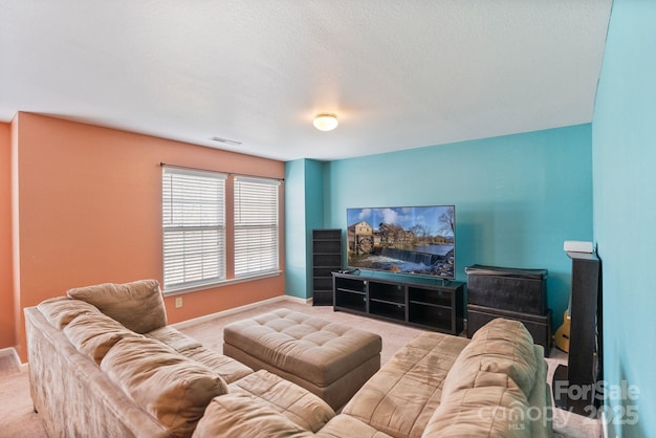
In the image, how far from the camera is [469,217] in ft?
12.9

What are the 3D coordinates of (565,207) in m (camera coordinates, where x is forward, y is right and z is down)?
(3.30, 2.54, -0.12)

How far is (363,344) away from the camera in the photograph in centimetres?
233

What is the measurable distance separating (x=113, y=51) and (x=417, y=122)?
8.46 feet

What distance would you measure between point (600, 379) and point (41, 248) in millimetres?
4642

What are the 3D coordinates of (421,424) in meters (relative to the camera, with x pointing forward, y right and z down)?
(1.34, 0.41, 0.89)

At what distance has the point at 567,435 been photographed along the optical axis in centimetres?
196

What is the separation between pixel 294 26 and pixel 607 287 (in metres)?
2.28

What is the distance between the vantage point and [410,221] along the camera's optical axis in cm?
396

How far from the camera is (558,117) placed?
9.91 feet

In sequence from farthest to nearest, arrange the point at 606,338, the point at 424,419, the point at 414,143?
the point at 414,143 > the point at 606,338 > the point at 424,419

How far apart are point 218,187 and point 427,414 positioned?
12.3ft

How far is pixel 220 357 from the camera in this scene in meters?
2.05

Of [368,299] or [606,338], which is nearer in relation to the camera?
[606,338]

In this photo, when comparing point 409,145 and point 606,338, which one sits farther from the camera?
point 409,145

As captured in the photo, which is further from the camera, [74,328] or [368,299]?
[368,299]

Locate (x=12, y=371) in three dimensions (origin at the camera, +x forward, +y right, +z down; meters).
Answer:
(2.78, -2.85, 1.38)

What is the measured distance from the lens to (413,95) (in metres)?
2.51

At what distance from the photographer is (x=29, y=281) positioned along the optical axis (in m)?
2.81

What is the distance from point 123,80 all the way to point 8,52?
22.0 inches

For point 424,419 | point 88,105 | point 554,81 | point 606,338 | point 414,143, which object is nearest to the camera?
point 424,419

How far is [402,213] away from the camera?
13.2 feet

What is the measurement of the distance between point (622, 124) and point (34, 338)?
3.27 m
